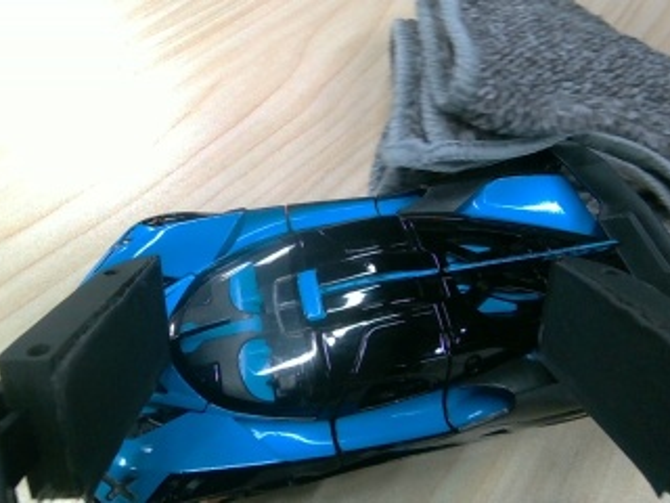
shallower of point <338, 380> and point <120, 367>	Point <120, 367>.
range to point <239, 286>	10 cm.
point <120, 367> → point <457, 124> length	10 cm.
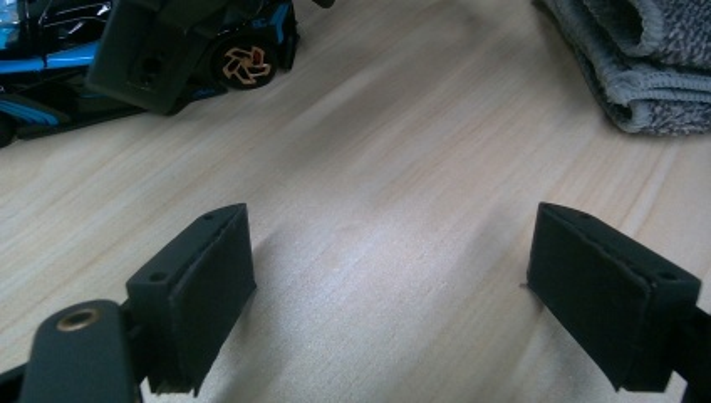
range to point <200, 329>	6 cm.
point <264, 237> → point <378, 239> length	3 cm.
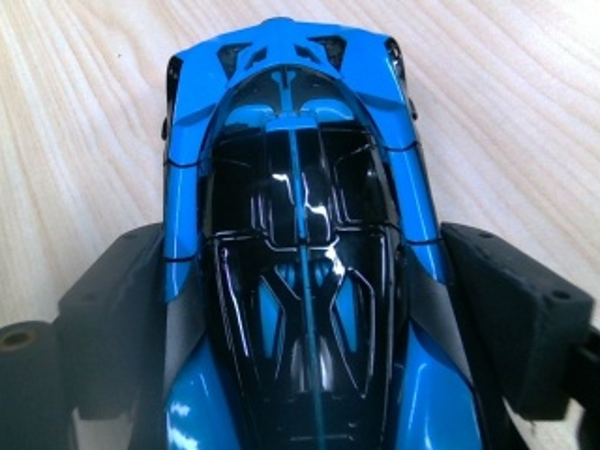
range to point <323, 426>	7 cm.
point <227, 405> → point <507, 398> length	5 cm.
